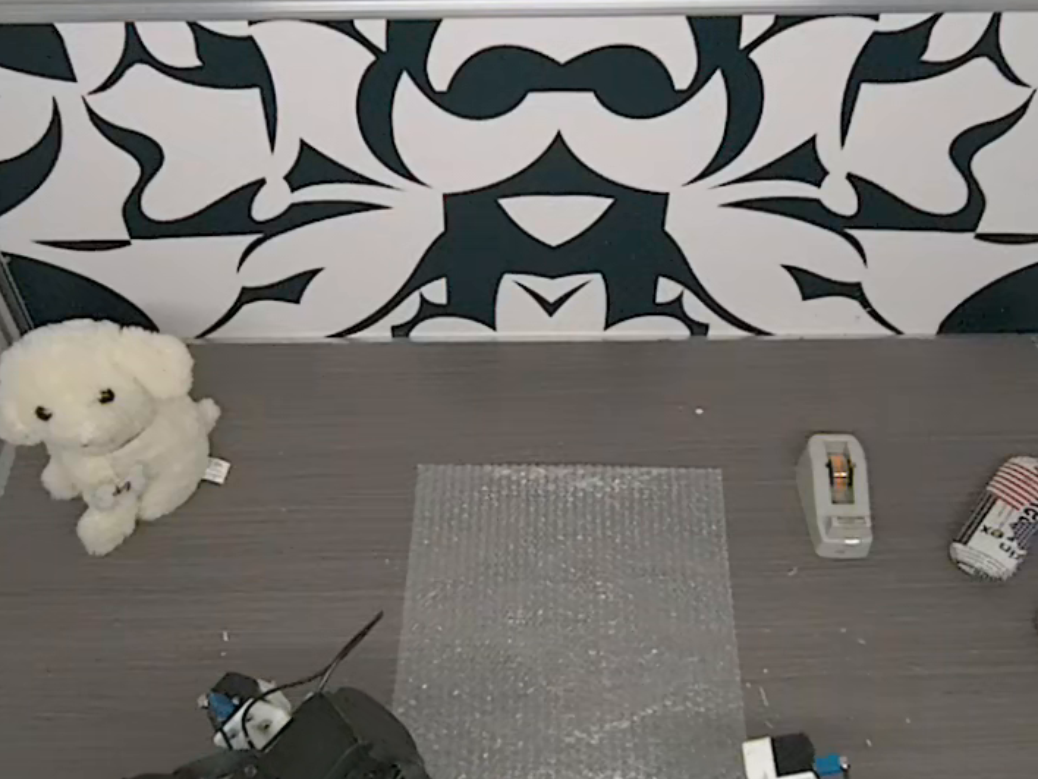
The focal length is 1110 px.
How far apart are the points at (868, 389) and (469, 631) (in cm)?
55.3
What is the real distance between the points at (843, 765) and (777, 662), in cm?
22.9
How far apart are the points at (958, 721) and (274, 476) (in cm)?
67.2
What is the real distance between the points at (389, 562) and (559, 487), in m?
0.184
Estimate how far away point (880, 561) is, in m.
1.045
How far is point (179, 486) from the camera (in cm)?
106.1
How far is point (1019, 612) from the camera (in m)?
1.016
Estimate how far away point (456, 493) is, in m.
1.094
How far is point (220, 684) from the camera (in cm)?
72.6
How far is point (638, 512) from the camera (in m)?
1.082
